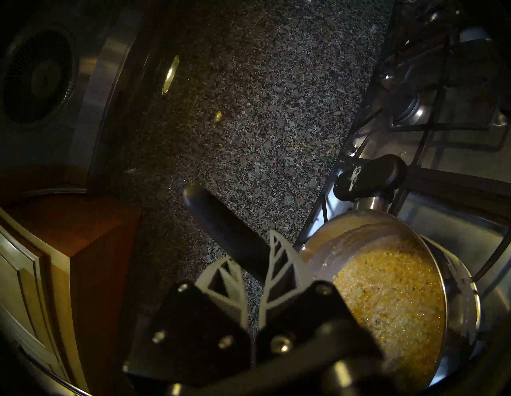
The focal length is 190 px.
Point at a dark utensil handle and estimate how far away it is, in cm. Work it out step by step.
Location: (242, 242)
Edge pixels: (217, 243), (239, 218)
Size in pixels = √((239 - 217)² + (243 - 218)²) = 33 px
Physical size ≈ 1.8 cm
Depth = focal length × physical size / size in pixels = 190 × 1.8 / 33 = 10.4 cm
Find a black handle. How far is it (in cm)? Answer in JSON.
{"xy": [376, 178], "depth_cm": 15.8}
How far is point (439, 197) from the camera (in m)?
0.188
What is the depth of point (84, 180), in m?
0.460
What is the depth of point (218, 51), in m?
0.454
